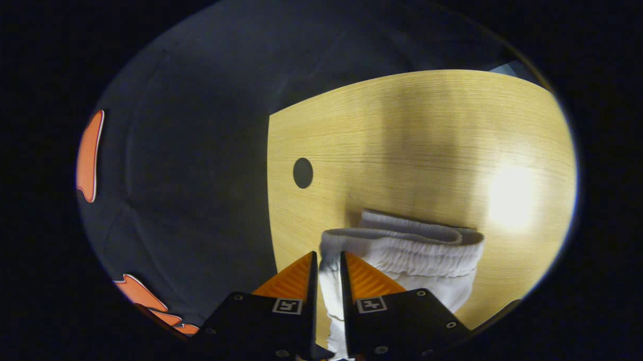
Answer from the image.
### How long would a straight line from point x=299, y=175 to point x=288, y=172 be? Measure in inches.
Estimated: 1.4 inches.

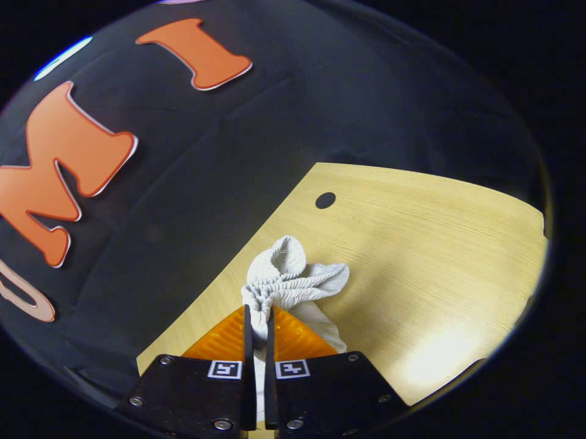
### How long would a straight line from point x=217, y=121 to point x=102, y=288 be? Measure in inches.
Estimated: 20.0 inches.

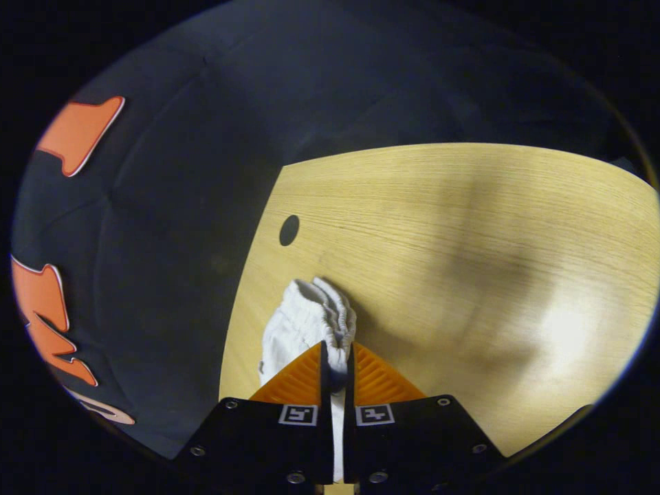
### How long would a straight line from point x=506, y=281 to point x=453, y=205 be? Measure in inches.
Estimated: 3.6 inches.

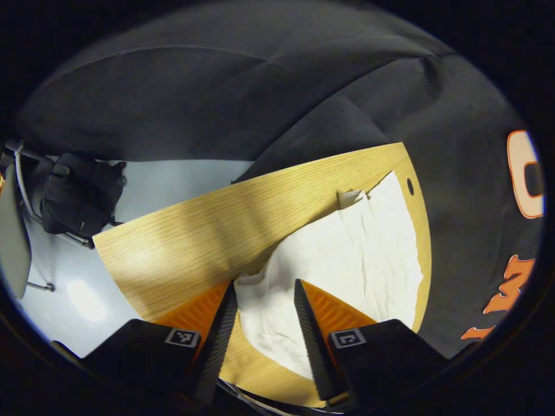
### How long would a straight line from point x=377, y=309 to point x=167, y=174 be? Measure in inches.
Estimated: 32.9 inches.

